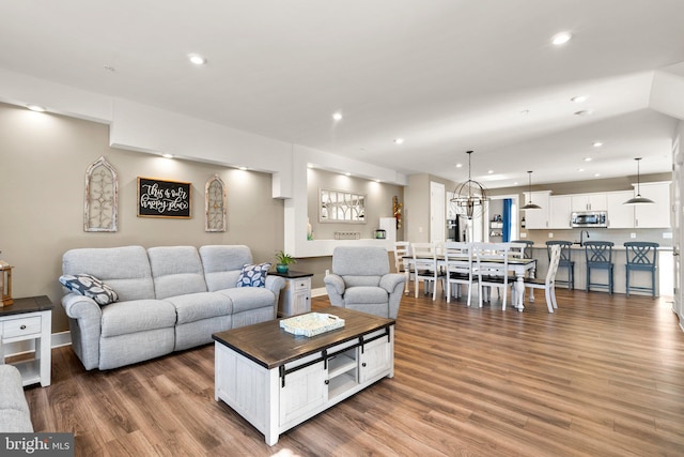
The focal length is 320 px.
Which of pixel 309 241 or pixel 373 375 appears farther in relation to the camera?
pixel 309 241

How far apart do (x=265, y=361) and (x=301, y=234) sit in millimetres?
3760

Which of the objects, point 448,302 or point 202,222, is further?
point 448,302

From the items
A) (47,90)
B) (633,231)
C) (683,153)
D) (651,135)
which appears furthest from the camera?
(633,231)

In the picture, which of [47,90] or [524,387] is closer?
[524,387]

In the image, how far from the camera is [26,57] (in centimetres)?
278

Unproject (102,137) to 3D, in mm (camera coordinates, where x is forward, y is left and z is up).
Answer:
(3727, 2766, 1047)

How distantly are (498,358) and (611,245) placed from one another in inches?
195

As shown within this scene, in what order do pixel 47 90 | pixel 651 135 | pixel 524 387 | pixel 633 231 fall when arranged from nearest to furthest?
pixel 524 387 → pixel 47 90 → pixel 651 135 → pixel 633 231

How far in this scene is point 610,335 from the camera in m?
3.79

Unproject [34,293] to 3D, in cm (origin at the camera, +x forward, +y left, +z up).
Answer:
(330, 314, -67)

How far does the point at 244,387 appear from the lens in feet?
6.87

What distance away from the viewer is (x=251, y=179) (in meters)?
5.19

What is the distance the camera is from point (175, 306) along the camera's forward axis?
10.6 feet

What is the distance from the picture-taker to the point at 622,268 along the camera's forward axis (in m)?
6.30

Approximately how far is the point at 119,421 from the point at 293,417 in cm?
115

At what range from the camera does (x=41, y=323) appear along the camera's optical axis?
260 cm

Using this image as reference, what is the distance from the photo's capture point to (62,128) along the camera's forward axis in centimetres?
347

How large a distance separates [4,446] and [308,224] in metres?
4.89

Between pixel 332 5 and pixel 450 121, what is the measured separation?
2.66 m

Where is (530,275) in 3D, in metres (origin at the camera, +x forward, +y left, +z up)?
(6.32, -3.69, -0.92)

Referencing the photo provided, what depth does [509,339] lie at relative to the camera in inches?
143

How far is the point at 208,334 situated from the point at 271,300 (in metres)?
0.80
